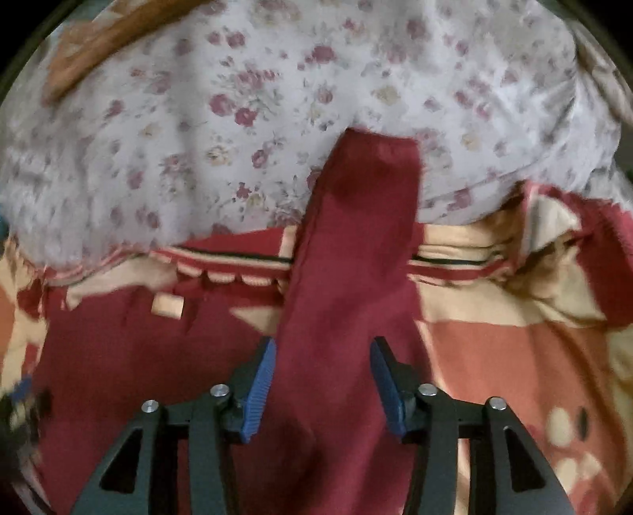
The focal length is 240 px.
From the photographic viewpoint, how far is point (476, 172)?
190mm

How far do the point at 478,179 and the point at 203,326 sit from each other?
0.294m

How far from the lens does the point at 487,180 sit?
19.1 centimetres

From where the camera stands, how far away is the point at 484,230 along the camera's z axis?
21.3 centimetres

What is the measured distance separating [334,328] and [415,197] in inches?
5.32

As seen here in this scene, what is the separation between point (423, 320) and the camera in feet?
0.643

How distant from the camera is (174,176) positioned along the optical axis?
196 millimetres

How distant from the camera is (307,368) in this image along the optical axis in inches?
6.13

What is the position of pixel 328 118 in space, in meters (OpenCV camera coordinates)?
(0.009, -0.142, 0.181)

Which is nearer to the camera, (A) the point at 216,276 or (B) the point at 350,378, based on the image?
(B) the point at 350,378

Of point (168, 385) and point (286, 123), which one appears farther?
point (286, 123)

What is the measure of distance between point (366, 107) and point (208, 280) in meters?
0.221

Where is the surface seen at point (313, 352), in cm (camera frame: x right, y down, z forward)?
(-0.3, 5.0, 16.5)

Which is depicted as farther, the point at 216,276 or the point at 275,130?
the point at 216,276

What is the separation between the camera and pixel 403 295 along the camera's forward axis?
21.0cm

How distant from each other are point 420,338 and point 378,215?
0.357ft

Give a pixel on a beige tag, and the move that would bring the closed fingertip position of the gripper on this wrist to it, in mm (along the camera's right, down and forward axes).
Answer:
(168, 305), offset (-147, -12, 76)

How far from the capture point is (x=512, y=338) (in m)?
0.172
